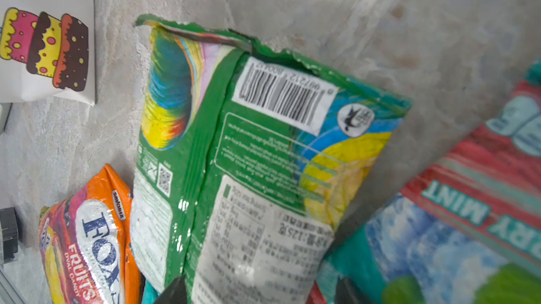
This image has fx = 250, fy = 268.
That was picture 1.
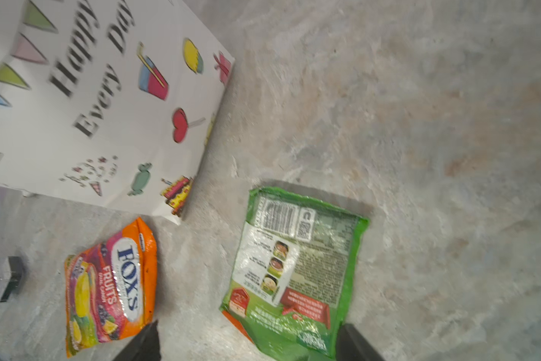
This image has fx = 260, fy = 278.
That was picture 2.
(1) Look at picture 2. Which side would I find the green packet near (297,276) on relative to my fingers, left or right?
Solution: right
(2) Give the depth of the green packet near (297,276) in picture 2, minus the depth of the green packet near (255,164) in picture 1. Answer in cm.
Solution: 15.8
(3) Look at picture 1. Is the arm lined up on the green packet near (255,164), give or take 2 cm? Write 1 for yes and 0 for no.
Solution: 0
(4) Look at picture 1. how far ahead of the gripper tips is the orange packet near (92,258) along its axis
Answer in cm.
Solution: 8.1
